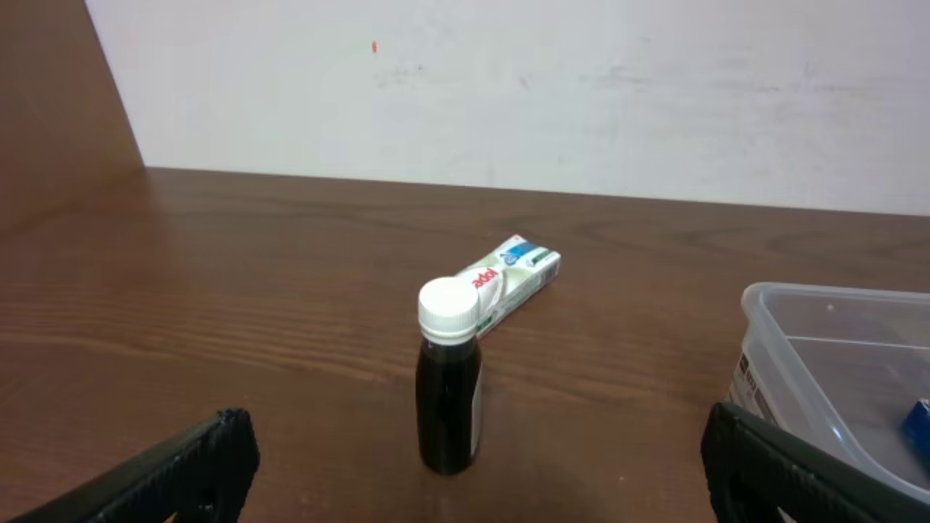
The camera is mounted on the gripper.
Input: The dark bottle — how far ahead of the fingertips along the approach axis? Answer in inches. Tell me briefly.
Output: About 4.7 inches along the axis.
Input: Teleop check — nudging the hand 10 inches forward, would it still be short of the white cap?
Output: no
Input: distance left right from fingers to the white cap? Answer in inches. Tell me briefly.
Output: 0.3 inches left, approximately.
